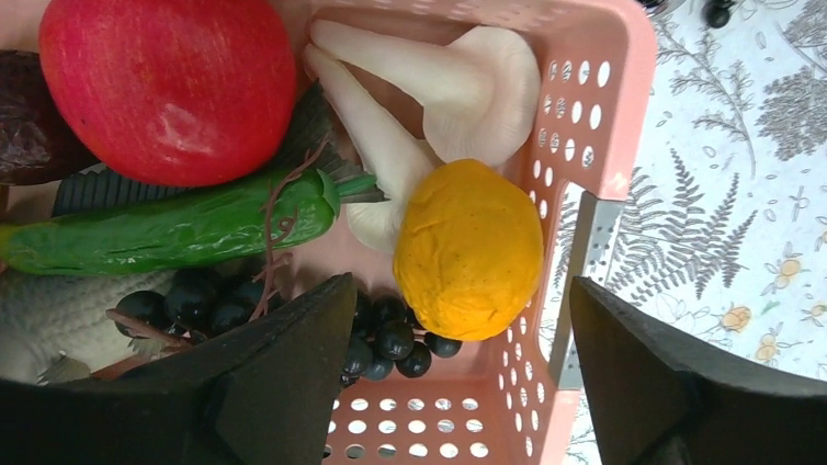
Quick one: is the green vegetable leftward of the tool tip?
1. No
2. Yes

2. Yes

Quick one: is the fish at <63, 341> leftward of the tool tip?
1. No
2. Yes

2. Yes

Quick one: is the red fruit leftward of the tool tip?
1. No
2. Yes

2. Yes

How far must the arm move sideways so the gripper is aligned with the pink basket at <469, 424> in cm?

right: 0.4 cm

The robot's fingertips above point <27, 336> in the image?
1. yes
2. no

1. yes

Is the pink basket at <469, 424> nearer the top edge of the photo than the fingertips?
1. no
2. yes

1. no

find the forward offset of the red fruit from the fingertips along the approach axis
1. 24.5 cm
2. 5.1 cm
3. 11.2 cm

2. 5.1 cm

